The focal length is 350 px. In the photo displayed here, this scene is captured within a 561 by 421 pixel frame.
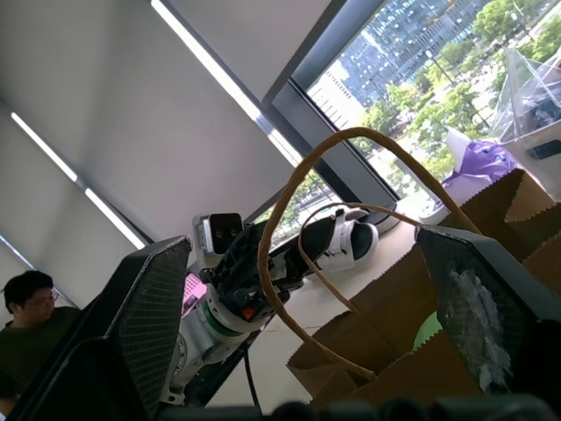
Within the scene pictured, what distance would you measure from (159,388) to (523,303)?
74 millimetres

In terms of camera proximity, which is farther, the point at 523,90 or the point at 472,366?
the point at 523,90

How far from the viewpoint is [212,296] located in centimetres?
31.2

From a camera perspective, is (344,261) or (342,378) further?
(344,261)

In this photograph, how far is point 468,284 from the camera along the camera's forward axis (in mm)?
77

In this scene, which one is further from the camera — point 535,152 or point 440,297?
point 535,152

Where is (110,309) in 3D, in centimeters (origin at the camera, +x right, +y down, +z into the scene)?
(-3.1, 1.8, 6.4)

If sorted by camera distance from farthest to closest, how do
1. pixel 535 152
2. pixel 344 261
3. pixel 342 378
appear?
pixel 344 261
pixel 535 152
pixel 342 378

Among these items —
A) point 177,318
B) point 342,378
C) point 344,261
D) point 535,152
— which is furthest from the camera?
point 344,261

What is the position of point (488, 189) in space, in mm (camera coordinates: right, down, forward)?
(172, -17, 279)

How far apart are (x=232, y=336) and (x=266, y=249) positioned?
0.512 ft

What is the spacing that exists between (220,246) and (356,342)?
6.02 inches

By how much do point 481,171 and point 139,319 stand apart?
0.583m

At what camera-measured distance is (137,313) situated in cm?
6.8

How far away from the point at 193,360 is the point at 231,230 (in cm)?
13.0

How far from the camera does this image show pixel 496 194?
0.273 meters

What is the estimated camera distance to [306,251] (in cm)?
28.6

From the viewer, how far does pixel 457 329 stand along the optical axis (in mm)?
83

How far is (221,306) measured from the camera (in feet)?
0.996

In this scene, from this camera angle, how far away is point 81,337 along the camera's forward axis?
59 millimetres

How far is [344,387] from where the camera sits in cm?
23.3

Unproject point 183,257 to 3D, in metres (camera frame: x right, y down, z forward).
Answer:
(-0.026, 0.014, 0.100)

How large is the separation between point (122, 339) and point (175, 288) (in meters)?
0.029
